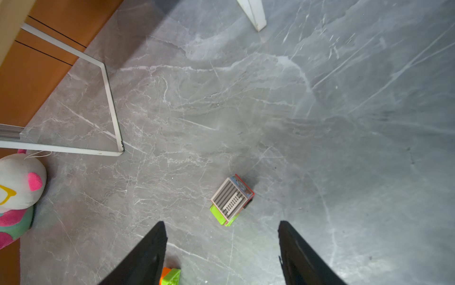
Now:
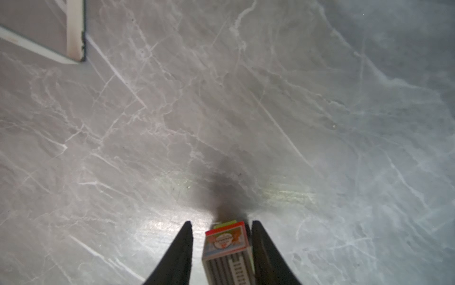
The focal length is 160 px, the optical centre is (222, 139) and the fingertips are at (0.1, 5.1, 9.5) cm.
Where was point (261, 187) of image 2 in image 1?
[201, 156]
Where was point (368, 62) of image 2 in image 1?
[217, 68]
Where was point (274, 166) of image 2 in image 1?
[202, 142]
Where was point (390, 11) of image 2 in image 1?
[214, 44]
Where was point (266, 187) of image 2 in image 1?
[203, 155]
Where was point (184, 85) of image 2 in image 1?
[155, 134]
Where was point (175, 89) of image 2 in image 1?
[153, 138]
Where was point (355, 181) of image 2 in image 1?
[243, 121]
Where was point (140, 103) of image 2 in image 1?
[144, 153]
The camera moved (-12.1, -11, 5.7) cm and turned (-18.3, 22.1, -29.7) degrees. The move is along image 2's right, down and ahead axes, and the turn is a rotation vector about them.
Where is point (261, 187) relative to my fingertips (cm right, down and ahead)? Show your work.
Same point in image 1: (201, 156)
Lens distortion: small
With the camera's turn undone = (201, 156) rotated by (18.3, -22.1, 29.7) degrees = (139, 72)
Shift in x = 139 - 261 = -122 px
Pixels from centre = 139 - 222 = -83 px
Depth = (focal length * move right - pixels from centre * move ahead) / shift = (160 * (-12.1) - (-83) * 5.7) / (-122) = (-1936 - (-473.1)) / (-122) = -1462.9 / (-122) = 12.0 cm
Right of the camera ~ 3.0 cm
Down from the camera ~ 3.4 cm
From the fingertips = (right, down, depth) - fingertips = (3.0, 3.4, 12.0) - (0.1, 5.1, 9.5) = (2.9, -1.7, 2.5) cm
Between the fingers? no
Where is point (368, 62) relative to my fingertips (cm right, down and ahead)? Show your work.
Same point in image 1: (217, 68)
Lens distortion: small
With the camera's turn undone = (217, 68) rotated by (18.3, -22.1, 29.7) degrees = (209, -18)
Shift in x = 209 - 368 = -159 px
Pixels from centre = 209 - 222 = -13 px
Depth = (focal length * move right - pixels from centre * move ahead) / shift = (160 * (-12.1) - (-13) * 5.7) / (-159) = (-1936 - (-74.1)) / (-159) = -1861.9 / (-159) = 11.7 cm
Right of the camera ~ 10.8 cm
Down from the camera ~ -5.3 cm
From the fingertips = (right, down, depth) - fingertips = (10.8, -5.3, 11.7) - (0.1, 5.1, 9.5) = (10.7, -10.4, 2.2) cm
Between the fingers? no
